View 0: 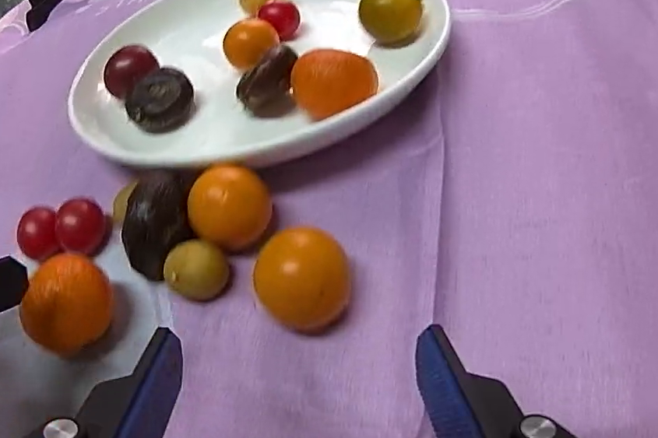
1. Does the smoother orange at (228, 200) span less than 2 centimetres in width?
No.
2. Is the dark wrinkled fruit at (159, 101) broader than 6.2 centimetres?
No.
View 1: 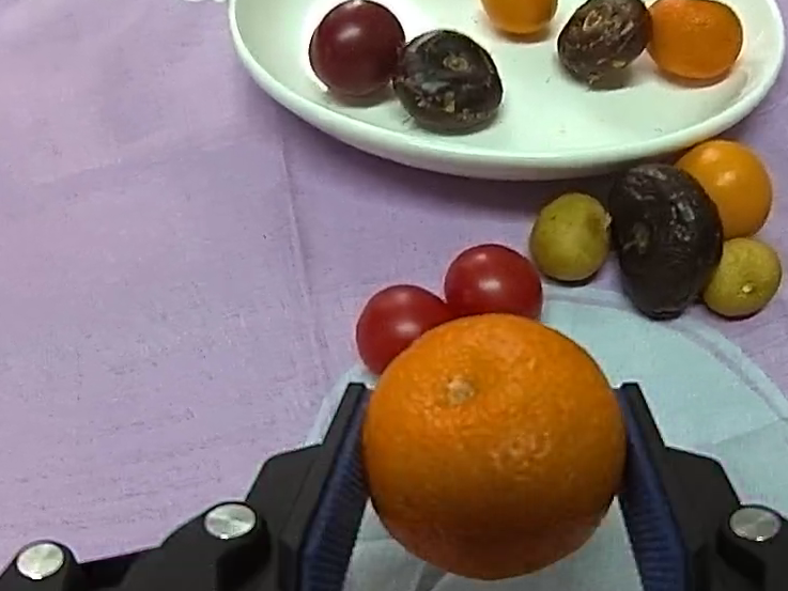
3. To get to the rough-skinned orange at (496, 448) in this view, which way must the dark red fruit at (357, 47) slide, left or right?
right
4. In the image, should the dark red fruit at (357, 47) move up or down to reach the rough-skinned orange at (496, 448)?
down
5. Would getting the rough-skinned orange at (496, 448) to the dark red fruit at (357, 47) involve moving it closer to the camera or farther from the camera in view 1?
farther
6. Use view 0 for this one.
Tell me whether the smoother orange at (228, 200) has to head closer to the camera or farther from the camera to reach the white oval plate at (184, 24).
farther
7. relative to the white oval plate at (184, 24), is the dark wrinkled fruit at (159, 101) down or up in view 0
down
